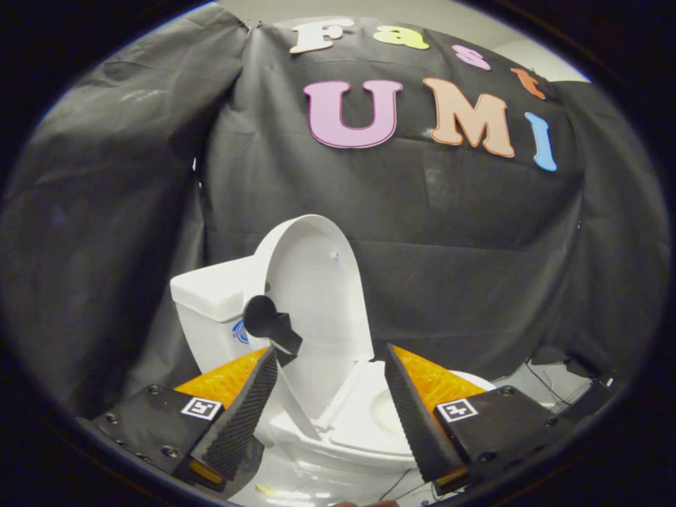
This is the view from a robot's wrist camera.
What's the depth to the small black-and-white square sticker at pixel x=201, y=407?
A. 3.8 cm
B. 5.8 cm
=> B
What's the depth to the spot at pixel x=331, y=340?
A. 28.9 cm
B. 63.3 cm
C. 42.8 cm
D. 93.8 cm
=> C
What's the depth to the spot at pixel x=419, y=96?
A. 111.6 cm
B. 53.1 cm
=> B
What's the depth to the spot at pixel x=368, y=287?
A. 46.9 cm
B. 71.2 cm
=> B
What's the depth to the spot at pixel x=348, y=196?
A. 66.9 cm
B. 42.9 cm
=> A
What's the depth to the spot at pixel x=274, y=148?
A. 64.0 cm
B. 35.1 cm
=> A
